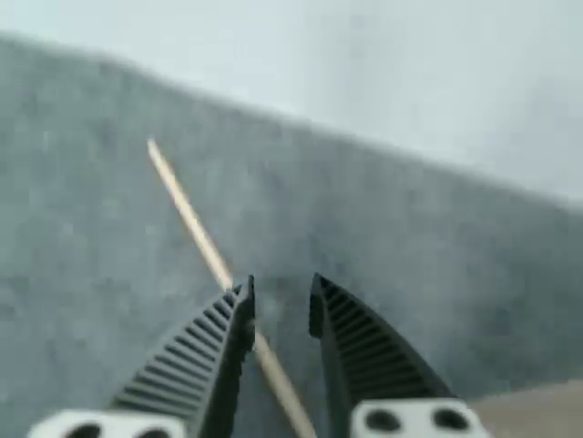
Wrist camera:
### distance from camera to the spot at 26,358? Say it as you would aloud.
six inches

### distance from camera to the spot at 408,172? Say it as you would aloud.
ten inches

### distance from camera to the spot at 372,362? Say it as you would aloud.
four inches

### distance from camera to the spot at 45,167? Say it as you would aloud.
seven inches

